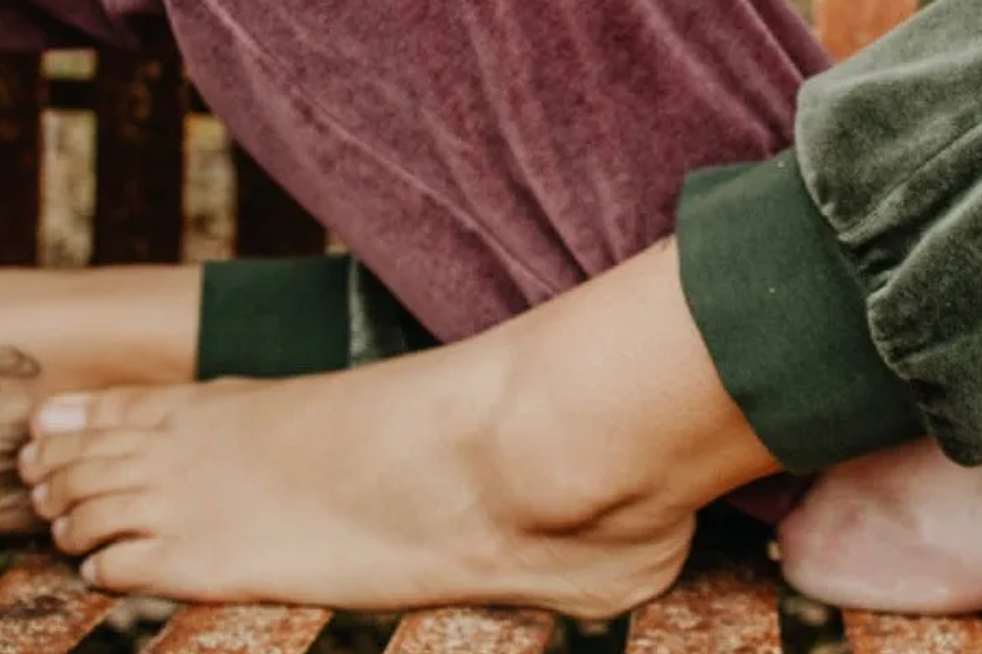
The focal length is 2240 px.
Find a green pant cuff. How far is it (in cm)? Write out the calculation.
Position in the image: (787, 318)
Endpoints: (715, 168), (856, 456)
Apparent span = sqrt((856 - 715)^2 + (456 - 168)^2) = 321 px
Physical span: about 10.5 cm
Distance = focal length * physical span / apparent span = 2240 * 10.5 / 321 = 73.3 cm
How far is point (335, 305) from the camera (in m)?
0.90
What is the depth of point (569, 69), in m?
0.80
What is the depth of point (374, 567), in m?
0.79
